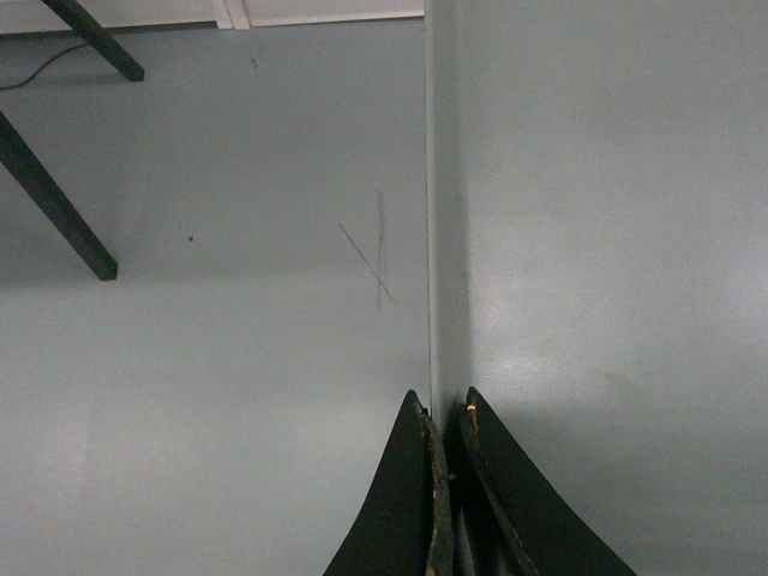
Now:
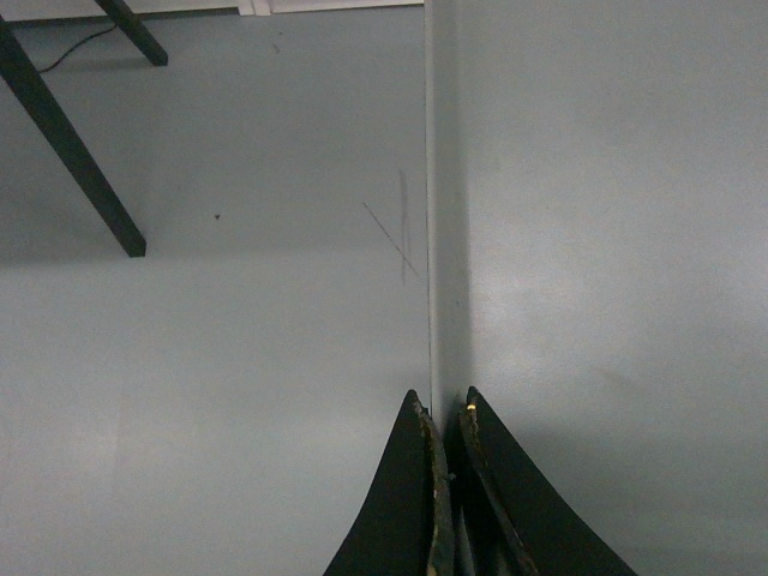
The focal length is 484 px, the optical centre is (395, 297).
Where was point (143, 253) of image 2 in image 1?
[114, 276]
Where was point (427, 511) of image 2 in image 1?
on the gripper
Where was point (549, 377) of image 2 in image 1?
moved
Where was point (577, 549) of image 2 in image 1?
on the gripper
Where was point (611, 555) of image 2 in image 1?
on the gripper
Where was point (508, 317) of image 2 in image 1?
moved
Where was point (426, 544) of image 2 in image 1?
on the gripper
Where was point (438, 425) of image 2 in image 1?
on the gripper
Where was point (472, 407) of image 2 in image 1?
on the gripper
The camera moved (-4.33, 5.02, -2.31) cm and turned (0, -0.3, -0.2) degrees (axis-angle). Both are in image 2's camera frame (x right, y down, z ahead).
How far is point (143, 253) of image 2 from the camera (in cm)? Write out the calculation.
In image 1: (114, 276)
Lens distortion: small
Without the rotation = (114, 276) rotated by (0, 0.3, 0.2) degrees = (117, 275)
Shift in x = 117 − 143 = -26 px
Pixels from centre = 117 − 395 = -278 px
Depth = (focal length × move right − pixels from centre × move ahead) / shift = (484 × (-4.33) − (-278) × (-2.31)) / (-26) = (-2095.72 − 642.18) / (-26) = -2737.9 / (-26) = 105.3 cm
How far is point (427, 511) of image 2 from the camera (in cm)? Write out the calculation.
In image 1: it moves with the camera, so can't triangulate
Depth ≈ 7.3 cm
